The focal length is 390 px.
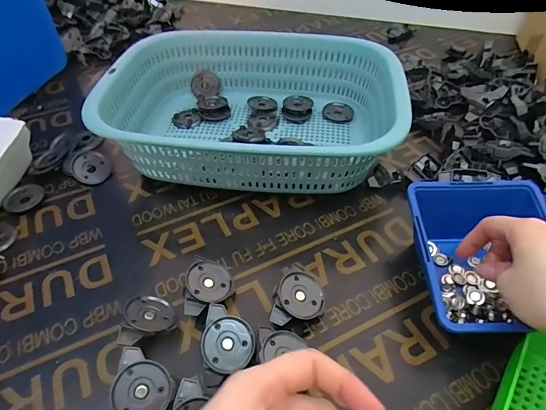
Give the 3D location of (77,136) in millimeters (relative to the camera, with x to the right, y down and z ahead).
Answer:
(-260, -91, 515)

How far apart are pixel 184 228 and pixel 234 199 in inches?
2.64

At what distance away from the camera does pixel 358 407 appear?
19.5 cm

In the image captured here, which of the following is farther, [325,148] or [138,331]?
[325,148]

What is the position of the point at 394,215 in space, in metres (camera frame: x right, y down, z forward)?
(0.134, 0.011, 0.429)

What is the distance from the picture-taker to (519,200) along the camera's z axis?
37.1cm

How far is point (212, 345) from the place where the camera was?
30.5cm

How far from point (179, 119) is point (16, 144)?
0.638 feet

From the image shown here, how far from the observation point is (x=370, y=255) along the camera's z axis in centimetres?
39.1

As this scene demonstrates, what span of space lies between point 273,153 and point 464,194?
198mm

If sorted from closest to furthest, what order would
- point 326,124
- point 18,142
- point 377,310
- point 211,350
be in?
point 211,350, point 377,310, point 18,142, point 326,124

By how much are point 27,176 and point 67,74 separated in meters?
0.26

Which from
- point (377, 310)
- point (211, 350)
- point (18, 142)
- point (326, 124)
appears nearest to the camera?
point (211, 350)

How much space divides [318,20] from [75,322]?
0.71 m

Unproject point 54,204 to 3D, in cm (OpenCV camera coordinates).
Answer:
(-25.4, 0.0, 45.1)

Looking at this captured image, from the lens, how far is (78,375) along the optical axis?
1.027 ft

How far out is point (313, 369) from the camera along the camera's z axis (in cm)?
20.3

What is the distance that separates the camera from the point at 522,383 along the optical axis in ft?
0.96

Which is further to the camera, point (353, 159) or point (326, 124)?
point (326, 124)

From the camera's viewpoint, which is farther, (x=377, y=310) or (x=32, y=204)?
(x=32, y=204)

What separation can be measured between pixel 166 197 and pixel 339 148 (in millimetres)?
209

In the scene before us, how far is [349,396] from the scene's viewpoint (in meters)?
0.20

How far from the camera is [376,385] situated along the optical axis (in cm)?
30.7
